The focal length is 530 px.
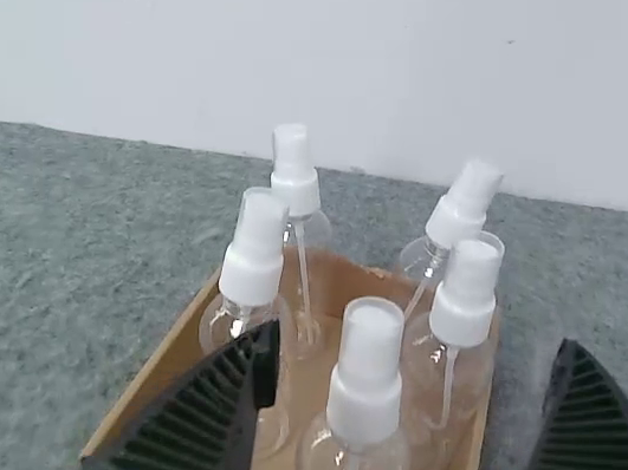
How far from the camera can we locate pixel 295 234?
0.865 ft

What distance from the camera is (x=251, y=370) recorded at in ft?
0.339

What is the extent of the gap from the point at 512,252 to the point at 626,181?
0.421 ft

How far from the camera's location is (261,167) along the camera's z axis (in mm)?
478

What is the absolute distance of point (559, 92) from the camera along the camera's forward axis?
405 millimetres

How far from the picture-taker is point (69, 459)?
267 mm

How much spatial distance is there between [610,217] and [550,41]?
16.4 cm

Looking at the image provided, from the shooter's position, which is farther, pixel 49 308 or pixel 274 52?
pixel 274 52

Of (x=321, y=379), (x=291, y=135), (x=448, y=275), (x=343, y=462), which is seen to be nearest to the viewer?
(x=343, y=462)

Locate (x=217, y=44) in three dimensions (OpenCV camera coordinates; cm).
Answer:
(-7.7, -15.3, 43.0)

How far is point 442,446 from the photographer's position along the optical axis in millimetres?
255

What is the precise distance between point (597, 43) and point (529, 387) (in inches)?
9.91

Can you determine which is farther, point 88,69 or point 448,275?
point 88,69

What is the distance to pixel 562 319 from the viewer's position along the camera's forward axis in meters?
0.355

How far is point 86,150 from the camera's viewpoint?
0.478 meters

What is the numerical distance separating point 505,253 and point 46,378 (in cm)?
31.9

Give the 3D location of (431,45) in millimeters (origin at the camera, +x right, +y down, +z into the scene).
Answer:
(89, -144, 400)

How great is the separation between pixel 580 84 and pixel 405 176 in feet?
0.514

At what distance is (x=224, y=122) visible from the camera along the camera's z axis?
0.473m

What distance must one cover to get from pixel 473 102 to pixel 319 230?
0.730 ft

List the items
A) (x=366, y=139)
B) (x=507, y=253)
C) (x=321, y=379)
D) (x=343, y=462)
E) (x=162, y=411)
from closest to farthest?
(x=162, y=411) → (x=343, y=462) → (x=321, y=379) → (x=507, y=253) → (x=366, y=139)

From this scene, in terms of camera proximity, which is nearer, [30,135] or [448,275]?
[448,275]

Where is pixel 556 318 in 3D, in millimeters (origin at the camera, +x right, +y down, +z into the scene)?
(164, 57, 356)
